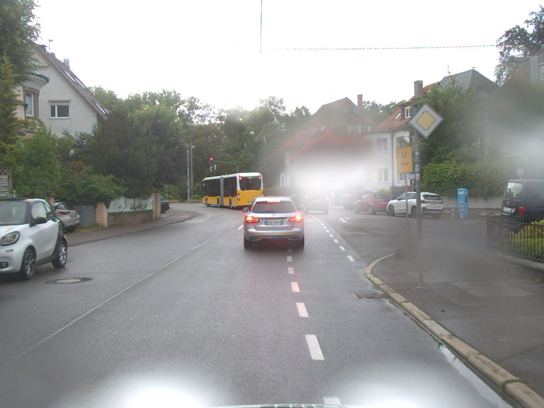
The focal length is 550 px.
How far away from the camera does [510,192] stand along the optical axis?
18.9m

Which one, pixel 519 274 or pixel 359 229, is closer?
pixel 519 274

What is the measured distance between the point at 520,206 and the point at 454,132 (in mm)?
23237

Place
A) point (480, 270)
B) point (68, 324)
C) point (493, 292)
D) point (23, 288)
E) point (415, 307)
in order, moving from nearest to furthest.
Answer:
point (68, 324) → point (415, 307) → point (493, 292) → point (23, 288) → point (480, 270)

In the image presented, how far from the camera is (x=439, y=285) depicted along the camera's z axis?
957 cm

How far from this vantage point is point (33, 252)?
1083 cm

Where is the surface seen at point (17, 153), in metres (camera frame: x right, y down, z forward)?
(-8.76, -1.66, 18.95)

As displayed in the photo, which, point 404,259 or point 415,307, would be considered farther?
point 404,259

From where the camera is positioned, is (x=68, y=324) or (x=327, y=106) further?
(x=327, y=106)

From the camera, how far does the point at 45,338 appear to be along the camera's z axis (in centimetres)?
607

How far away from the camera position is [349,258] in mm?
13958

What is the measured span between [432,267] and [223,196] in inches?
1881

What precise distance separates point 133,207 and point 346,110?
43.9 metres

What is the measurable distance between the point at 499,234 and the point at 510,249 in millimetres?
557

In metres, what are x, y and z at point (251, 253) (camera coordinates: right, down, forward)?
(-0.57, 1.31, 15.24)

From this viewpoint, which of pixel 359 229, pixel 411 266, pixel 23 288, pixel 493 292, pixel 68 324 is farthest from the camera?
pixel 359 229

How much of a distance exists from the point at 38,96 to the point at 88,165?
649cm

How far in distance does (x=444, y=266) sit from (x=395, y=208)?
25.3 metres

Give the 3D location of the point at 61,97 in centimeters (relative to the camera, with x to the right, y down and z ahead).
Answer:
(-1572, -758, 4100)

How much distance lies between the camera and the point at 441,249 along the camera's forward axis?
51.6 feet

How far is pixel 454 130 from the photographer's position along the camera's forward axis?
131 ft

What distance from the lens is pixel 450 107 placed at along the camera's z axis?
40620 mm

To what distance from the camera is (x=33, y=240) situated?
10797 millimetres
